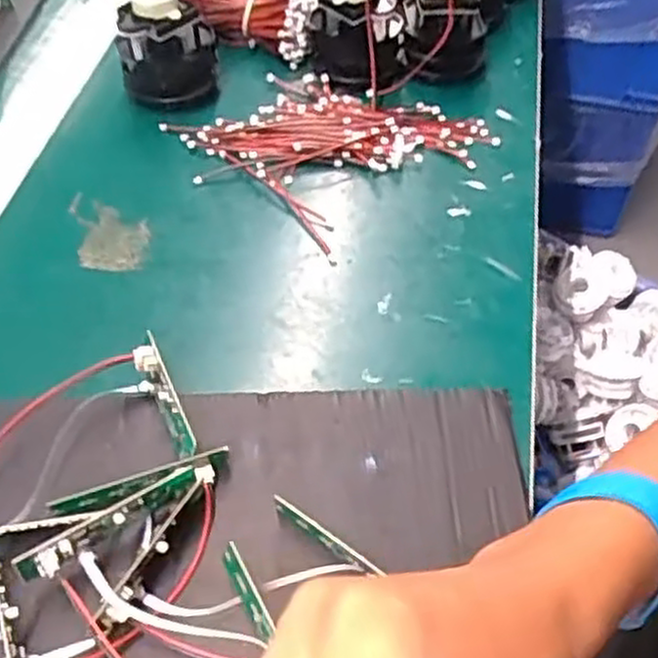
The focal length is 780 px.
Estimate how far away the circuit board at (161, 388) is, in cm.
39.2
